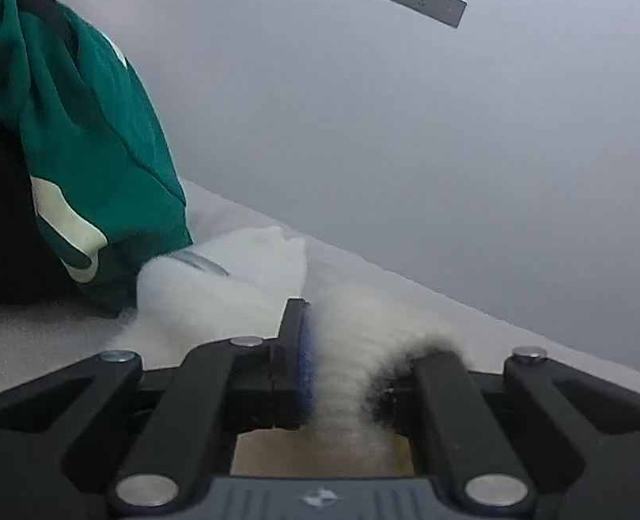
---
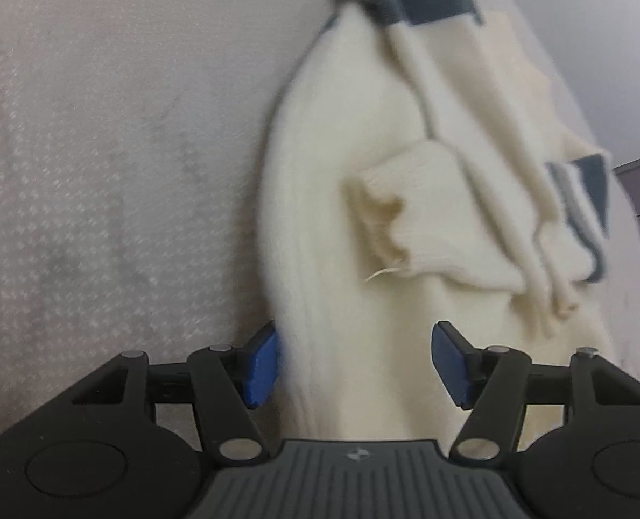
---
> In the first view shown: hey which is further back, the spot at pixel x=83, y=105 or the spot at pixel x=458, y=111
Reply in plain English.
The spot at pixel x=458, y=111 is deeper.
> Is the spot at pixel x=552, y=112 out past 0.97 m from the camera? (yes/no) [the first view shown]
Yes.
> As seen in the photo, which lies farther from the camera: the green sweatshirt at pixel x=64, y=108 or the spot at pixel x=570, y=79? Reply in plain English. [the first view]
The spot at pixel x=570, y=79 is farther.
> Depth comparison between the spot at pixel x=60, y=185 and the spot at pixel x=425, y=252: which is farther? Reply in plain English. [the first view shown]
The spot at pixel x=425, y=252 is the farther one.
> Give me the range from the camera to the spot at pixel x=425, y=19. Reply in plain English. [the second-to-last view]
Its depth is about 1.75 m.
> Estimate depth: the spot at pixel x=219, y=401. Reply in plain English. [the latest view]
Around 0.08 m.
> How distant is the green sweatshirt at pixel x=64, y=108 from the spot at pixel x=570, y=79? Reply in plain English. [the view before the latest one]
Straight line: 1.72 m.
